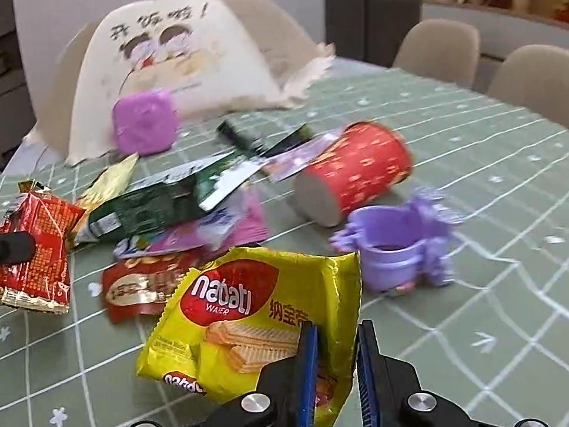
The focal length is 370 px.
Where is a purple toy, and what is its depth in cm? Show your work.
Pixel: (387, 238)
Opposite edges: (341, 252), (449, 234)
Span in pixels = √((449 - 341)² + (252 - 234)²) = 109 px
Actual span ≈ 6.9 cm
Distance from the camera = focal length · actual span / span in pixels = 370 · 6.9 / 109 = 23.4 cm
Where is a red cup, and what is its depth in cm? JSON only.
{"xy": [371, 159], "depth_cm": 28.5}
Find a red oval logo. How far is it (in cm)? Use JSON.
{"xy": [237, 289], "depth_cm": 15.3}
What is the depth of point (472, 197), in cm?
33.4
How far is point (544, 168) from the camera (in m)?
0.390
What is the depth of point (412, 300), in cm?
23.2
